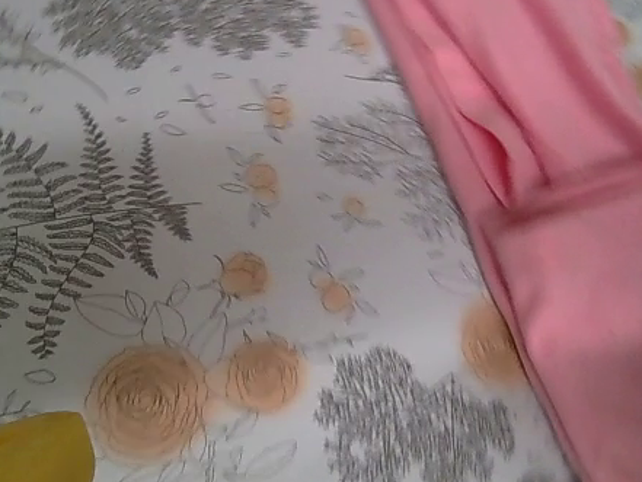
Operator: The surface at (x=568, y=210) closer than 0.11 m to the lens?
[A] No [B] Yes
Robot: [A] No
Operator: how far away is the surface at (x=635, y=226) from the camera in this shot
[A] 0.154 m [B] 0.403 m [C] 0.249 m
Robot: [C] 0.249 m
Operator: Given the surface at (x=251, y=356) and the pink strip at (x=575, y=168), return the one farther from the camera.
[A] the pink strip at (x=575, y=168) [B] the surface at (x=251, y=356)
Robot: [A] the pink strip at (x=575, y=168)
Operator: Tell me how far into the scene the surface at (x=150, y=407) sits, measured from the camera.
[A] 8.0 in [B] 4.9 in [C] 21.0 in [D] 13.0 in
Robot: [A] 8.0 in
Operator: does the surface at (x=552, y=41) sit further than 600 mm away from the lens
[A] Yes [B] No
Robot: [B] No
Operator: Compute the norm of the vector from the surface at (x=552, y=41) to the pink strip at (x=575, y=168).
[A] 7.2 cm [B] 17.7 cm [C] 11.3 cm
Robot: [A] 7.2 cm
